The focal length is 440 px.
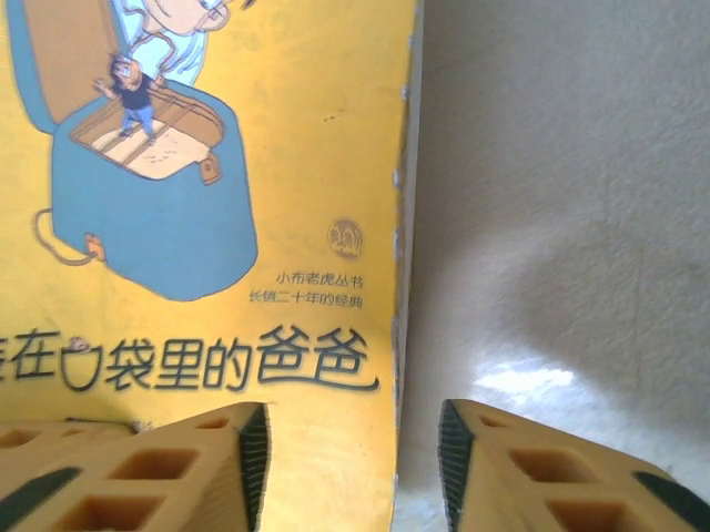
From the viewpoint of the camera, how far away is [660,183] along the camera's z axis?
0.073 m

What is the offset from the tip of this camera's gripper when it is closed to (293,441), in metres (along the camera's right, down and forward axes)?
(-0.015, 0.010, 0.013)

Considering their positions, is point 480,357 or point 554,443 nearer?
point 554,443

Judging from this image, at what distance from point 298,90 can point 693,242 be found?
0.259 feet

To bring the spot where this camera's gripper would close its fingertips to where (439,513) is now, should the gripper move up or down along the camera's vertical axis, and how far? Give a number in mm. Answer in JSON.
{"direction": "down", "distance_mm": 46}

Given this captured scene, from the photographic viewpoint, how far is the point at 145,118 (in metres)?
0.101

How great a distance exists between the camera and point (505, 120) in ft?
0.279

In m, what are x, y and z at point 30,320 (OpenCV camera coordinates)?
(-0.089, 0.016, 0.120)

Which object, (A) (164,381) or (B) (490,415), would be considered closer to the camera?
(B) (490,415)

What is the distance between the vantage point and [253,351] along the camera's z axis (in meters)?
0.106

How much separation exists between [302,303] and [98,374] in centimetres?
6.3

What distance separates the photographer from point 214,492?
0.068 metres

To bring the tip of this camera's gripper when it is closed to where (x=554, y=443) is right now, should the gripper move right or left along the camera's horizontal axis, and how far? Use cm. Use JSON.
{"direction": "right", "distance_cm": 3.3}

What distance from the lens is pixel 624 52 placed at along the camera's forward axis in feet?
0.230

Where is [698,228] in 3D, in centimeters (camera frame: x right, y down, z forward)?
(5.7, -0.6, 7.2)

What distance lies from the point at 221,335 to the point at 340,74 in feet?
0.217

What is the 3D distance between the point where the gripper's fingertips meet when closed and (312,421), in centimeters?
1.7

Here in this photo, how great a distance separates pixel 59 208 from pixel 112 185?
0.059 feet

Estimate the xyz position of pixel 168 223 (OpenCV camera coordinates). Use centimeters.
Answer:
(-4.4, -1.0, 10.5)

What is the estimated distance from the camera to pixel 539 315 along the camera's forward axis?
95mm

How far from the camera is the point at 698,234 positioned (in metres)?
0.072

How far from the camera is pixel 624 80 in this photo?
2.81 inches

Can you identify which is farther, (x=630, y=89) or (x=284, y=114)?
(x=284, y=114)

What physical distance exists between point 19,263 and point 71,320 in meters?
0.022

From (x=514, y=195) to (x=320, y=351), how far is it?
0.055 m
